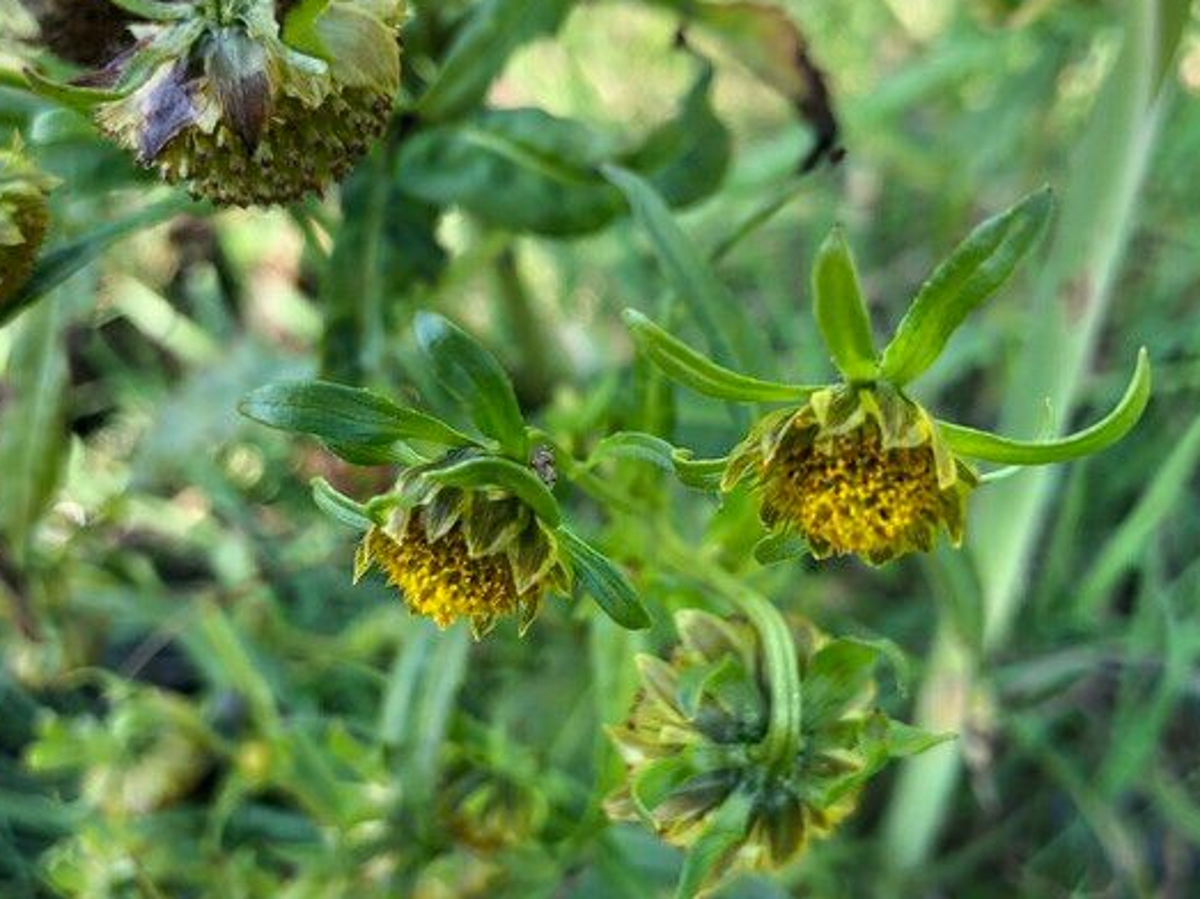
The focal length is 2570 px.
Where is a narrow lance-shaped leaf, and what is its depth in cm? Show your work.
Position in the image: (345, 413)
Edge pixels: (239, 402), (471, 439)
Size in pixels = √((471 − 239)² + (439 − 402)²) = 235 px
Physical size ≈ 1.7 cm
Depth = focal length × physical size / size in pixels = 2570 × 1.7 / 235 = 18.6 cm
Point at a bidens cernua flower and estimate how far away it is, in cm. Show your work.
Position in the image: (870, 413)
Edge pixels: (723, 482), (1141, 354)
Size in pixels = √((1141 − 723)² + (482 − 354)²) = 437 px
Physical size ≈ 3.1 cm
Depth = focal length × physical size / size in pixels = 2570 × 3.1 / 437 = 18.2 cm
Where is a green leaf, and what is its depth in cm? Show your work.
Position in the image: (28, 430)
Edge pixels: (12, 560), (49, 296)
Size in pixels = √((49 − 12)² + (560 − 296)²) = 267 px
Physical size ≈ 2.4 cm
Depth = focal length × physical size / size in pixels = 2570 × 2.4 / 267 = 23.1 cm
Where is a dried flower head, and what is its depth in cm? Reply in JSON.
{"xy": [251, 37], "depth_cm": 18.2}
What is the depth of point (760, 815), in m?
0.194
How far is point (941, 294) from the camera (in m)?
0.177
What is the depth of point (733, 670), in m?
0.197
